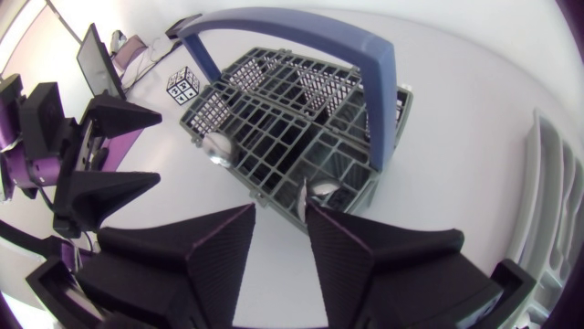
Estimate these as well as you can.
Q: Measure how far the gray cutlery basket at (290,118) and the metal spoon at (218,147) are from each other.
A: 6.7 centimetres
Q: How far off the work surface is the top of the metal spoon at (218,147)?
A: 14.6 centimetres
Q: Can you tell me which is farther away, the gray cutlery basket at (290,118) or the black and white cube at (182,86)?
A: the black and white cube
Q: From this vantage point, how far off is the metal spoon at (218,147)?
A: 16.2 centimetres
